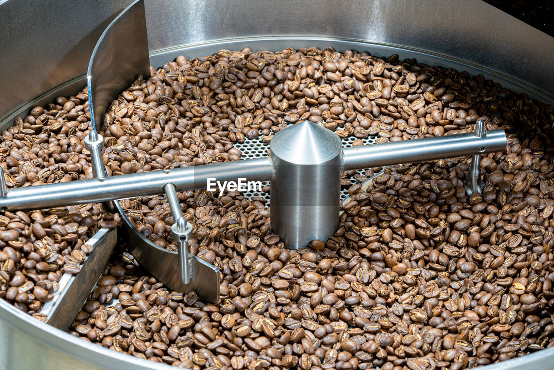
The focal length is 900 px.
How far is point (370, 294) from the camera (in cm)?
64.3
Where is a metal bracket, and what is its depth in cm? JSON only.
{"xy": [180, 233], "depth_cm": 58.8}
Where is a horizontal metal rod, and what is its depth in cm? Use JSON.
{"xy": [423, 150], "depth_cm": 67.9}
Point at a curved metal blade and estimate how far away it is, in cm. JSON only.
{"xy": [171, 264], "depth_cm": 63.3}
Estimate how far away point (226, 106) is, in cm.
81.7
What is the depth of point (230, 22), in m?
0.892
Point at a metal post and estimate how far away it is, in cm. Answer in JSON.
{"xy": [305, 184], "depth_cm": 65.6}
